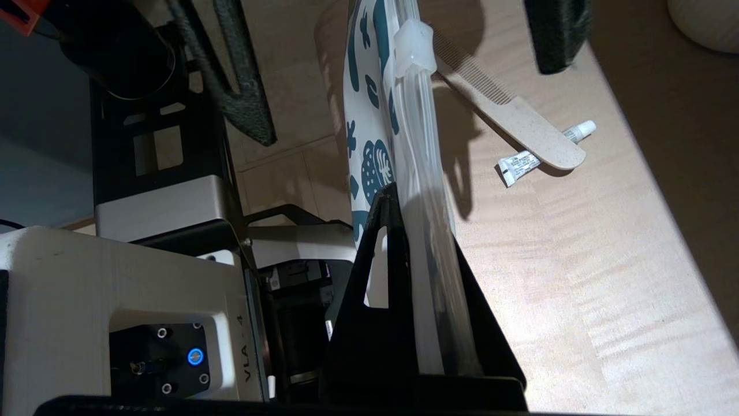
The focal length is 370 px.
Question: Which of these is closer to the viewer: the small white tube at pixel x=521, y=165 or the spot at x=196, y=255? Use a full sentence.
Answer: The small white tube at pixel x=521, y=165 and the spot at x=196, y=255 differ in depth, and the closer of them is the small white tube at pixel x=521, y=165.

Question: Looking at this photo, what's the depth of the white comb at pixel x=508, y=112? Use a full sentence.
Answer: The white comb at pixel x=508, y=112 lies at roughly 0.261 m from the camera.

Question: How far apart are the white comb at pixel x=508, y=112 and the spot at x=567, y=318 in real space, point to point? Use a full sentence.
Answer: The distance of the white comb at pixel x=508, y=112 from the spot at x=567, y=318 is about 0.141 m.

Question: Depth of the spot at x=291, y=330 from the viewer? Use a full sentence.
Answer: The camera sees the spot at x=291, y=330 at a depth of 0.789 m.

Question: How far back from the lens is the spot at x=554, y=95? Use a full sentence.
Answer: The distance between the lens and the spot at x=554, y=95 is 0.274 m.

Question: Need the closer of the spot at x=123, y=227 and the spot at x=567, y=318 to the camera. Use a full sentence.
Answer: In the comparison between the spot at x=123, y=227 and the spot at x=567, y=318, the closer to the camera is the spot at x=567, y=318.

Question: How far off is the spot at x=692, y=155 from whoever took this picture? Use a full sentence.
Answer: As far as I can tell, the spot at x=692, y=155 is 0.249 m from the camera.

